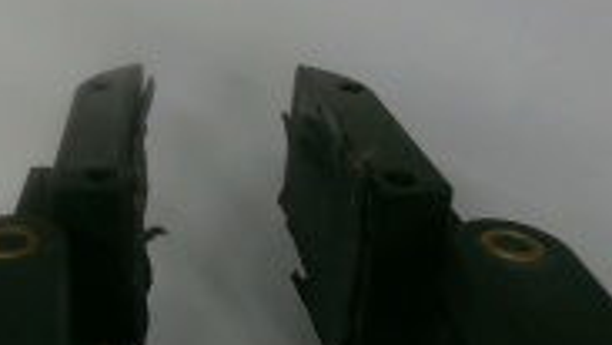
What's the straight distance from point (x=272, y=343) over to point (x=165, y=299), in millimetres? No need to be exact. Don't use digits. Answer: Twenty millimetres.
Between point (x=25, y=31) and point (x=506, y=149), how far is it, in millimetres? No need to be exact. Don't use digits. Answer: One hundred millimetres.
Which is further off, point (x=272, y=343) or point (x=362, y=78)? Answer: Point (x=362, y=78).
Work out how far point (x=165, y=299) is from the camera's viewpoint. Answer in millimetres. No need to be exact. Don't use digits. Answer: One hundred thirty millimetres.
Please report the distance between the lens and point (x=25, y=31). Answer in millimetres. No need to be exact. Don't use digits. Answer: One hundred forty-seven millimetres.
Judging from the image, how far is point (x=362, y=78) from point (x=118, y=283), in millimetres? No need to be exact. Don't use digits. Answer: Eighty-seven millimetres.
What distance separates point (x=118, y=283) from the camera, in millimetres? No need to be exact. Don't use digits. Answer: Seventy-six millimetres.
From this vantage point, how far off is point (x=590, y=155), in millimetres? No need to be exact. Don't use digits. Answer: One hundred fifty-one millimetres.
